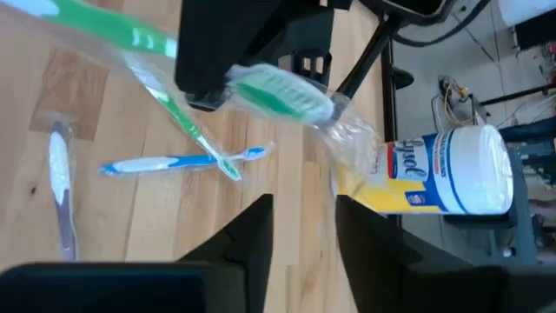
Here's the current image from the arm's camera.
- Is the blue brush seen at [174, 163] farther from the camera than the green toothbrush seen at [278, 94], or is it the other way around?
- That would be the blue brush.
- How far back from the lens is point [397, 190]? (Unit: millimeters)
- It's 364 millimeters away.
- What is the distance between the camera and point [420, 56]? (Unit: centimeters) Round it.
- That's 273 centimeters.
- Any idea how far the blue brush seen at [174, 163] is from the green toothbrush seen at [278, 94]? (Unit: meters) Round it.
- approx 0.24 meters
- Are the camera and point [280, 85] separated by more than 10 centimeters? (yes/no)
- no
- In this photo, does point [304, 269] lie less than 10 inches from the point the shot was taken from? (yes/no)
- no
